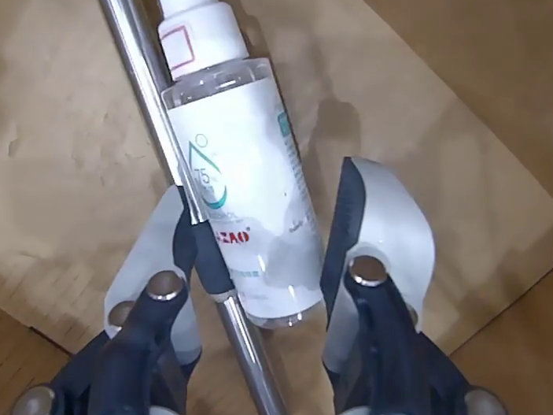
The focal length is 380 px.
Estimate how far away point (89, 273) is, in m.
0.191
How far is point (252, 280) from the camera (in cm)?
14.2
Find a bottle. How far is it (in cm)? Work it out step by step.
Location: (223, 101)
Opposite edges: (180, 145), (285, 111)
Size in the image = sqrt((285 - 180)^2 + (145 - 111)^2) = 110 px
True size ≈ 3.9 cm
Depth = focal length * true size / size in the image = 380 * 3.9 / 110 = 13.5 cm
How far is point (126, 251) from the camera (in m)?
0.187
